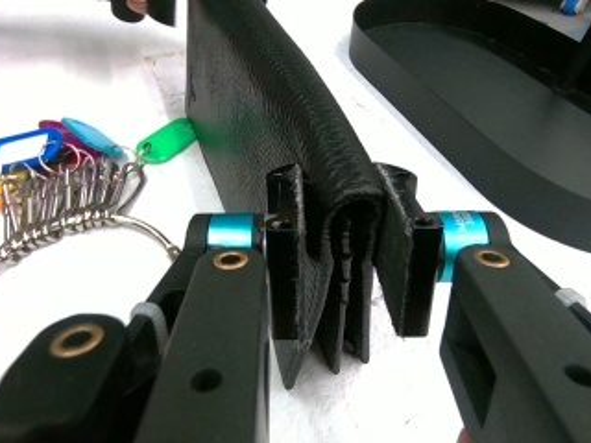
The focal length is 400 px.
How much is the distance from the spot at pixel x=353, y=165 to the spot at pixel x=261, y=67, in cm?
~6.5 cm
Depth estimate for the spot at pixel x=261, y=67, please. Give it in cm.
~13.9 cm
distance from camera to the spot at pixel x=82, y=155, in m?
~0.210 m
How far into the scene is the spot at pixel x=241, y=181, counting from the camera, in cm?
~17.6 cm
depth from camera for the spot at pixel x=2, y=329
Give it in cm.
~15.6 cm
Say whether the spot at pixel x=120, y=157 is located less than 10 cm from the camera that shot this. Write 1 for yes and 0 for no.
0
